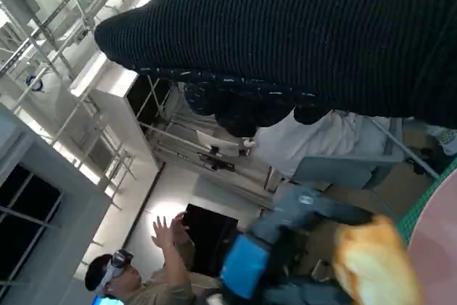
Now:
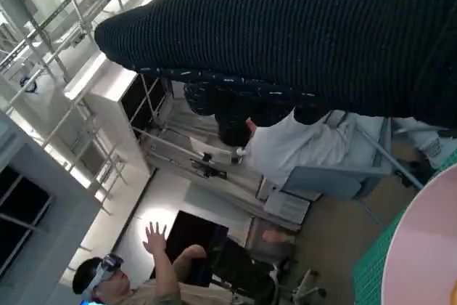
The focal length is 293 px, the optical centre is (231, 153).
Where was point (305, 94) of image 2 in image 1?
on the gripper
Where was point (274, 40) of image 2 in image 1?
moved
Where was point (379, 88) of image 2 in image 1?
on the gripper
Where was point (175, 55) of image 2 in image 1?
on the gripper
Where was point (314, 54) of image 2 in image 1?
on the gripper
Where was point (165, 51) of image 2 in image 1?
on the gripper
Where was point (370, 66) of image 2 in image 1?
on the gripper
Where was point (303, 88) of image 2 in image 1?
on the gripper
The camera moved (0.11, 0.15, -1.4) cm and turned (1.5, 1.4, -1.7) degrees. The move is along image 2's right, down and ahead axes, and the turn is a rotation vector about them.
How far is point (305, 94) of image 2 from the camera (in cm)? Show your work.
Same point in image 1: it moves with the camera, so can't triangulate
Estimated depth ≈ 8.4 cm
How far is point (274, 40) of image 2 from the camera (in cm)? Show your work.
Same point in image 1: it moved, so can't triangulate
Estimated depth ≈ 8.0 cm
